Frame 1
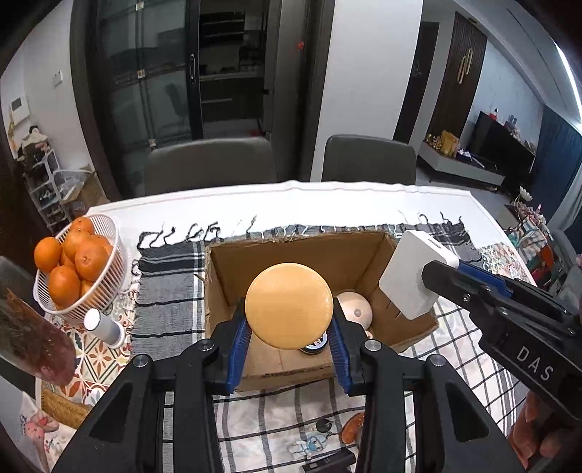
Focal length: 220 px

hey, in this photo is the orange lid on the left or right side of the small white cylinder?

right

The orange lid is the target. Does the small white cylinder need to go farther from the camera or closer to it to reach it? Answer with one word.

closer

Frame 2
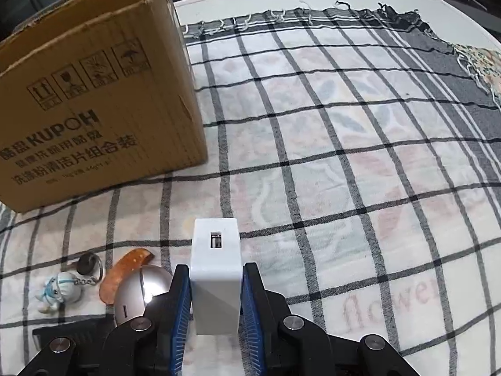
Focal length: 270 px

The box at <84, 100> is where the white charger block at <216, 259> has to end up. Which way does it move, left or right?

left

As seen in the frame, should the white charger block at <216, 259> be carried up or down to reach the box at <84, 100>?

up

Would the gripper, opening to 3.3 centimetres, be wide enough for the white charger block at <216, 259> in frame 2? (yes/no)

Yes

